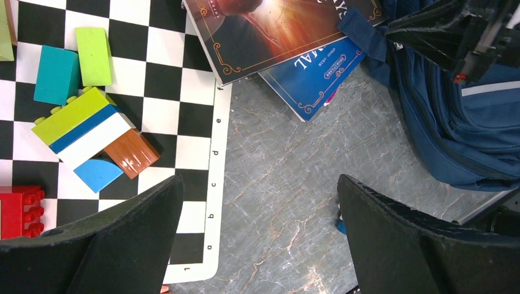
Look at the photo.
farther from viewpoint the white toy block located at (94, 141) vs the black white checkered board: The black white checkered board.
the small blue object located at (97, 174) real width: 2.9 cm.
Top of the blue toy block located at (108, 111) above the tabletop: 3.3 cm.
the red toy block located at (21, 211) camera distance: 23.0 cm.
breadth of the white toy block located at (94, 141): 2.0 cm.
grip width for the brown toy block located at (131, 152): 3.5 cm.
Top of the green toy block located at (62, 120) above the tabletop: 3.3 cm.
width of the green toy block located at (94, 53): 2.7 cm.
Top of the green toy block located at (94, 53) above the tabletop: 1.7 cm.
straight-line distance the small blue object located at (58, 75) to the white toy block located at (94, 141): 6.7 cm.
